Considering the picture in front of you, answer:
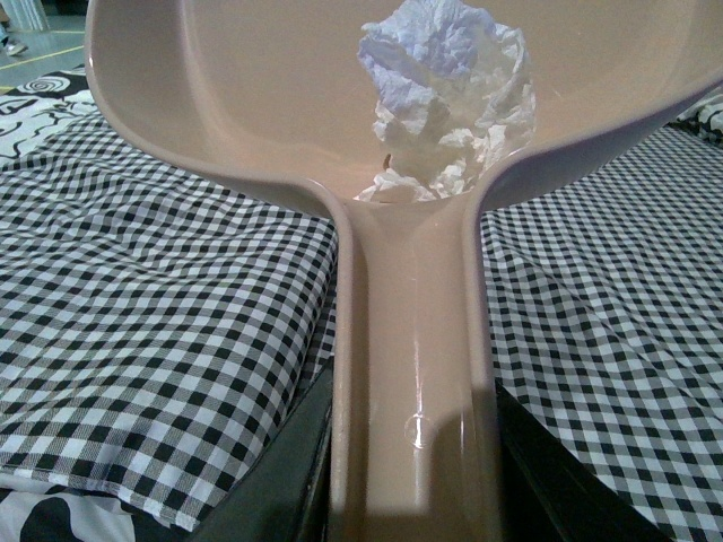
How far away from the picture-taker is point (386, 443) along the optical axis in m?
0.08

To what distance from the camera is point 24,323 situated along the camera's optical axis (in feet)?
1.16

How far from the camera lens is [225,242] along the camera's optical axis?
1.567 ft

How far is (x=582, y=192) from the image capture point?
2.540ft

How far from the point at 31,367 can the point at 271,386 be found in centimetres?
17.5

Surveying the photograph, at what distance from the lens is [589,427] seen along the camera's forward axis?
1.259ft

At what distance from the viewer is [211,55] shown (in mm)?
202

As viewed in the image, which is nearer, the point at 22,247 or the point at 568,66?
the point at 568,66

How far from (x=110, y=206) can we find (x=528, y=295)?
1.613 feet

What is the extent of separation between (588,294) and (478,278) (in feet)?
1.67

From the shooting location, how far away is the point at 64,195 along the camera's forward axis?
0.54m

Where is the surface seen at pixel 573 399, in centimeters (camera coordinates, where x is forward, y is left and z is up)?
(40.6, -19.3, -11.0)

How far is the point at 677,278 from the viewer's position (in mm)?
564

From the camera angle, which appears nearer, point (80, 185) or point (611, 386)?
point (611, 386)

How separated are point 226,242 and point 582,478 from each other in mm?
449

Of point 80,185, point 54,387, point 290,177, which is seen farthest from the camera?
point 80,185

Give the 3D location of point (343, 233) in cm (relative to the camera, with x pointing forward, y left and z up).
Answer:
(8.9, 0.3, 0.9)

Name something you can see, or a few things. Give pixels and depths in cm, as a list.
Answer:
- checked bedsheet (147, 316): 36.5 cm
